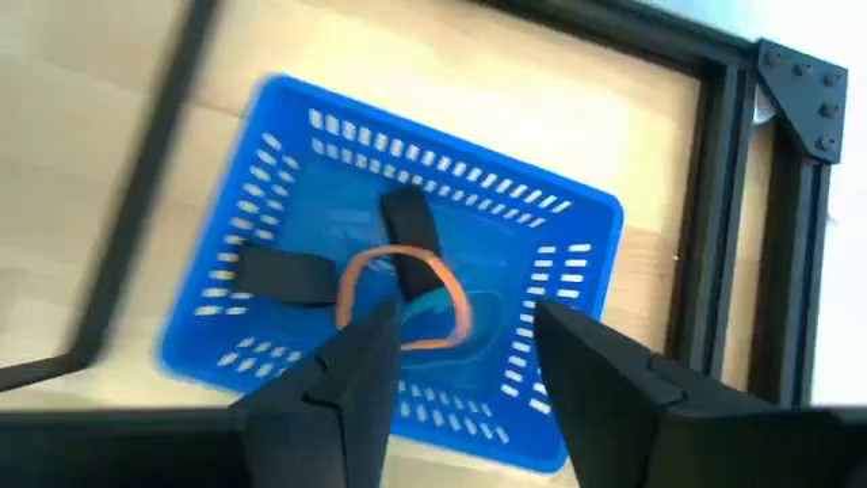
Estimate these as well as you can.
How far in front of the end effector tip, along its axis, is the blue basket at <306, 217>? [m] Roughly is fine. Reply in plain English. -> Counting only the direction the gripper points, the blue basket at <306, 217> is ahead of the jaw tips by 0.11 m.
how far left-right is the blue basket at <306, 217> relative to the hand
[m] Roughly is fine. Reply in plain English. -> The left-right offset of the blue basket at <306, 217> with respect to the end effector is 0.07 m left.
